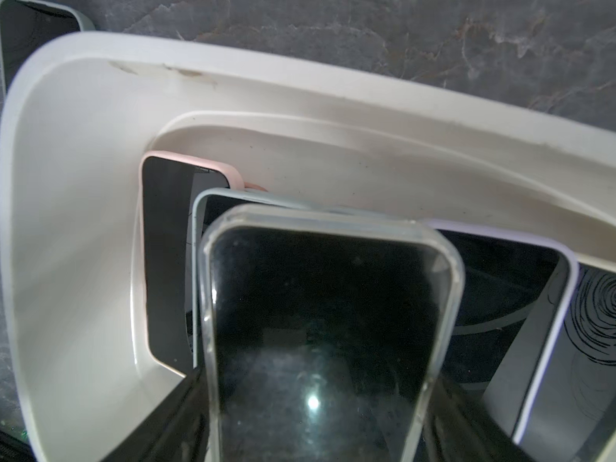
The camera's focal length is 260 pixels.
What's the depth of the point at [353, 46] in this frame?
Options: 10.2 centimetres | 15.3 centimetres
15.3 centimetres
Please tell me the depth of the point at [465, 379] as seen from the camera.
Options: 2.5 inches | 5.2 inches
5.2 inches
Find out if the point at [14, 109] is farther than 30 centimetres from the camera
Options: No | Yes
No
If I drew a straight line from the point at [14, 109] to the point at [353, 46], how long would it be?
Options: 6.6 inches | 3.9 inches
6.6 inches
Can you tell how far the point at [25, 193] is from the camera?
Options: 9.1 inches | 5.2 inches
5.2 inches
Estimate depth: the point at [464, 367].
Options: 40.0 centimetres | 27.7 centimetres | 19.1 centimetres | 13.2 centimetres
13.2 centimetres
